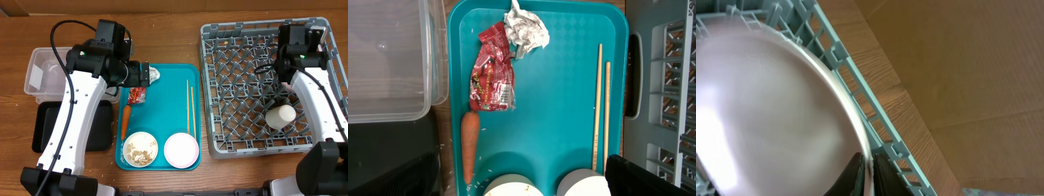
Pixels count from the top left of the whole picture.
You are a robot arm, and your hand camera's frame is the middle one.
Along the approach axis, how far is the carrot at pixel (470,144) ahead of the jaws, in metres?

0.155

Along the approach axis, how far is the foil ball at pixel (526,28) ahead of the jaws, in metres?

0.196

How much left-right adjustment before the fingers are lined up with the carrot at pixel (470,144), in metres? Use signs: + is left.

+0.085

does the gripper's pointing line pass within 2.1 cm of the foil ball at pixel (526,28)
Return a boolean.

False

